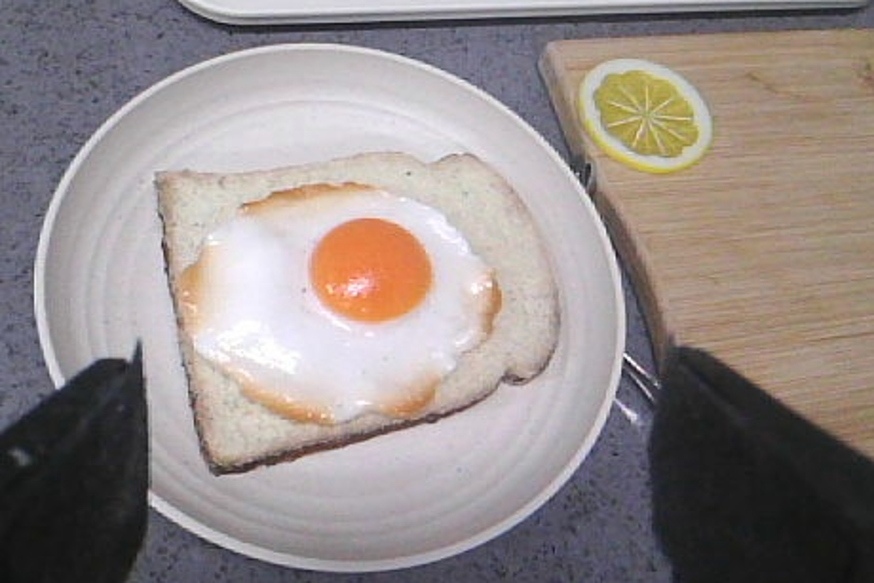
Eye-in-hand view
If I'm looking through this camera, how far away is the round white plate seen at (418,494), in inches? 11.6
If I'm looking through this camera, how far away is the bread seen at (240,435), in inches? 11.2
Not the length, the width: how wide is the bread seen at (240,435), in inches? 5.2
